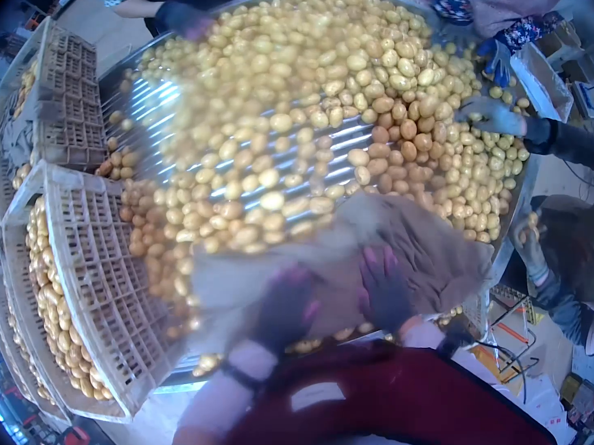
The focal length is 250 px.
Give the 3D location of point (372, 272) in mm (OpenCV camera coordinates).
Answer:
(150, 100, 472)

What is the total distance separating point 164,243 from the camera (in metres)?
0.515

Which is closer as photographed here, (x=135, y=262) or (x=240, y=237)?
(x=240, y=237)

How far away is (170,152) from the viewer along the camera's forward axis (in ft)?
1.714

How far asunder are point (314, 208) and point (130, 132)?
0.544 metres

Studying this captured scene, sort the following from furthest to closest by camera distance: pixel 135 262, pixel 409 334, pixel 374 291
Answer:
pixel 135 262
pixel 374 291
pixel 409 334

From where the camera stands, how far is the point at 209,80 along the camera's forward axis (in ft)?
1.553

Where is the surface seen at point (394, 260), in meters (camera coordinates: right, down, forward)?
(0.195, 0.077, 0.470)

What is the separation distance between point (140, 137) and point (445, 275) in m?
0.816

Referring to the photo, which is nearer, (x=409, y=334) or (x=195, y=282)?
(x=409, y=334)

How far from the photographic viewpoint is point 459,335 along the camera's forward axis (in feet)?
1.171

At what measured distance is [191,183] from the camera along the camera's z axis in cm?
51.9

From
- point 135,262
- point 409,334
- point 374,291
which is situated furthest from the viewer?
point 135,262

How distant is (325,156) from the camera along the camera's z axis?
0.500 m

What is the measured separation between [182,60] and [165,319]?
666 mm

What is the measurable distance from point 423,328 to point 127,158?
2.595 feet

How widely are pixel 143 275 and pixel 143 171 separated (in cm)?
26.1

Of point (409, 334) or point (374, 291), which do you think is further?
point (374, 291)

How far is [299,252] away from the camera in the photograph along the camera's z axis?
1.559 ft

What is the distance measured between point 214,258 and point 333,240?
0.806 feet

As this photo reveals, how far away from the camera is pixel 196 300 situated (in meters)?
0.496

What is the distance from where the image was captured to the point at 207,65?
0.482 m

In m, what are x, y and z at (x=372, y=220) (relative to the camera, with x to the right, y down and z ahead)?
(0.148, -0.004, 0.477)
